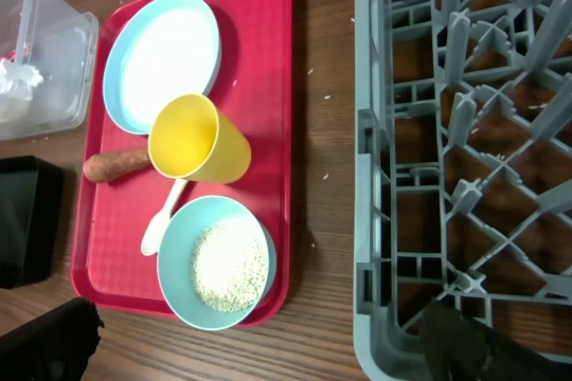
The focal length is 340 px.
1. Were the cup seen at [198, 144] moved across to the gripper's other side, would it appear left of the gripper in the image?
no
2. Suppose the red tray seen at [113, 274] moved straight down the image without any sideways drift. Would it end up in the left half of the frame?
yes
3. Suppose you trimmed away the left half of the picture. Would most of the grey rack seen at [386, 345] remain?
yes
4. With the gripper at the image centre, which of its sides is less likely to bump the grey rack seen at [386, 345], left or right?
left
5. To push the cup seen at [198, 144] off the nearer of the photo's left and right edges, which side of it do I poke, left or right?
right
